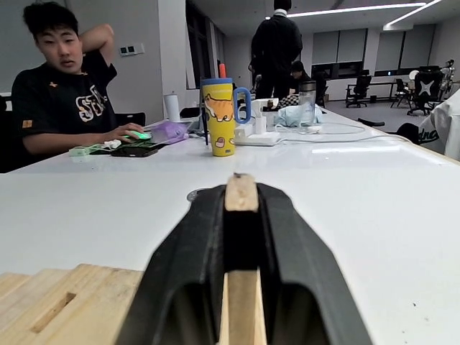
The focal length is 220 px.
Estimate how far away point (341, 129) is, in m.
0.831
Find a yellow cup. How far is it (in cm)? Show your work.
Position in the image: (219, 96)
Edge pixels: (223, 78), (234, 144)
Span in pixels = sqrt((234 - 223)^2 + (144 - 78)^2) = 67 px
Real span ≈ 16.6 cm
Distance from the camera = focal length * real span / span in pixels = 220 * 16.6 / 67 = 54.5 cm
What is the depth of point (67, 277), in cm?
18.8
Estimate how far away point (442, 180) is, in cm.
37.9
